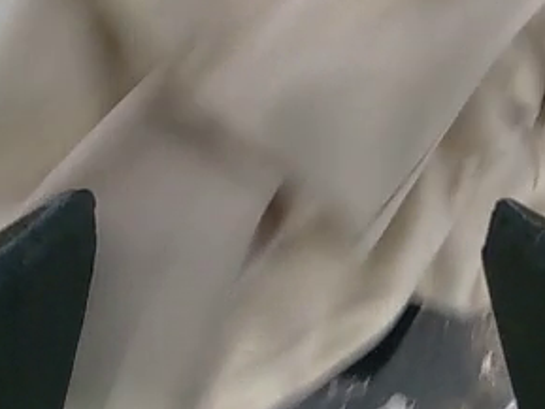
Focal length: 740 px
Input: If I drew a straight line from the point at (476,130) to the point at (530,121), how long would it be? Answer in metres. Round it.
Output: 0.02m
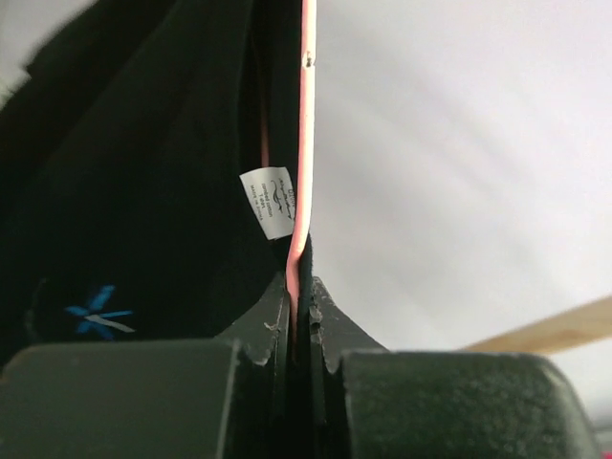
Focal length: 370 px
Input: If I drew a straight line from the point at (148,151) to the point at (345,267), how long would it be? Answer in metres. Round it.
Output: 0.38m
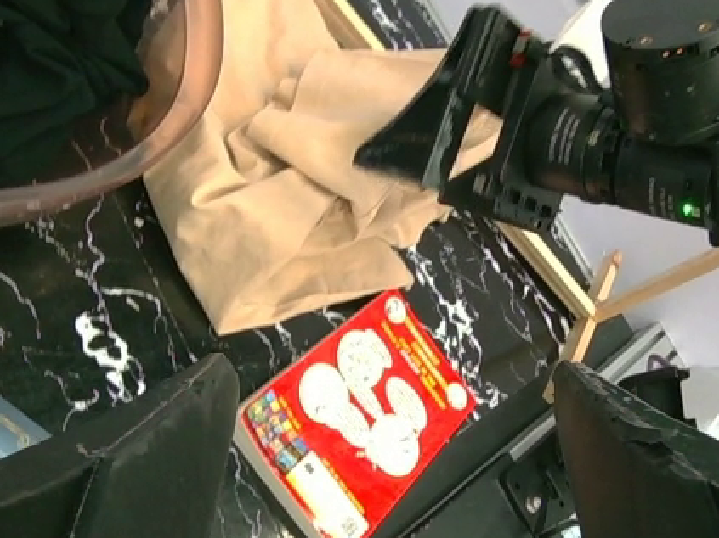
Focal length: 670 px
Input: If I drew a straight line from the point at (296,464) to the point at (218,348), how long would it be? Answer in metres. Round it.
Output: 0.10m
